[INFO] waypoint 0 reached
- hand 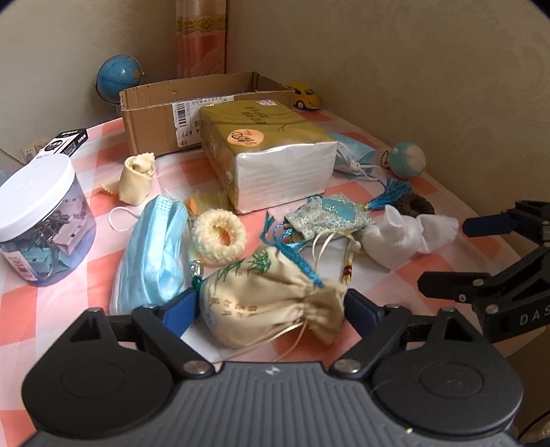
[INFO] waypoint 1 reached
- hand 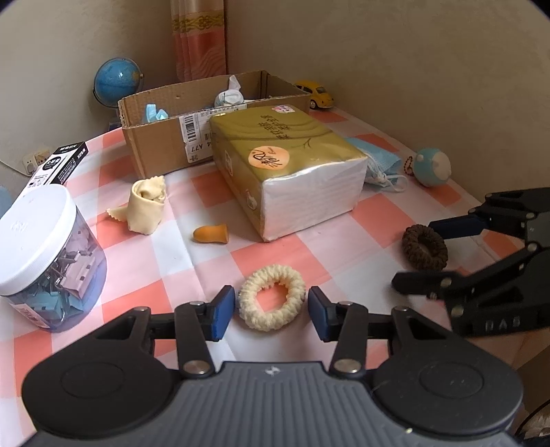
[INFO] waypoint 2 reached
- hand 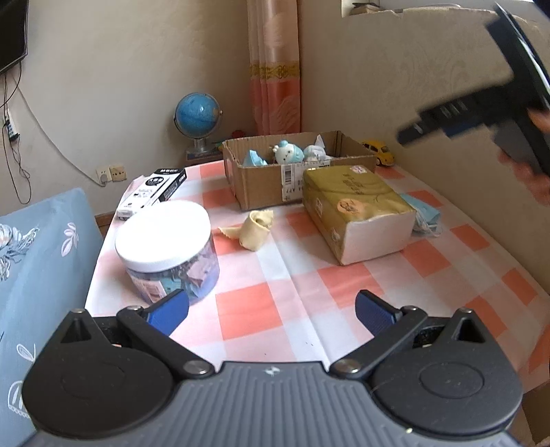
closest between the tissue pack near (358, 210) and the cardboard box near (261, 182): The tissue pack
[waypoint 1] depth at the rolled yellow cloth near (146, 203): 18.7 cm
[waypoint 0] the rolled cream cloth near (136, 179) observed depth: 20.4 cm
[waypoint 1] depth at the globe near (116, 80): 71.9 cm
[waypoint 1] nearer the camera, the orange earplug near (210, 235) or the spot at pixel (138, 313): The spot at pixel (138, 313)
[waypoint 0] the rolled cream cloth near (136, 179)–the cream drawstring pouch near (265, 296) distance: 16.2 cm
